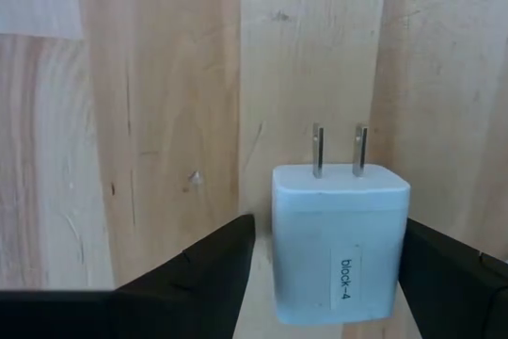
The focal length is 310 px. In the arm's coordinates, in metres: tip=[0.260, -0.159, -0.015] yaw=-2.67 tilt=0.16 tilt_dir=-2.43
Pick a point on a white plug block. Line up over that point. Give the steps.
White plug block: at (339, 239)
Spot straight below the gripper: (322, 225)
Offset right in the image ≈ -0.003 m
Offset up in the image ≈ 0.012 m (as if seen from straight overhead; perspective puts the point's pixel below the landing spot)
Image right, in the arm's axes = (cos(yaw), sin(yaw)) = (cos(-2.67), sin(-2.67)) = (-0.891, -0.454)
Image up, in the arm's axes = (-sin(yaw), cos(yaw)) = (0.454, -0.891)
Move = offset right · image right + offset up · image up = -0.003 · (-0.891, -0.454) + 0.012 · (0.454, -0.891) = (0.008, -0.009) m
Goal = tip + move = (0.260, -0.159) + (0.008, -0.009) = (0.268, -0.168) m
Length of the move = √(0.008² + (-0.009)²) = 0.012 m
Lined up before the move (within 0.02 m)? 0.012 < 0.02, so yes
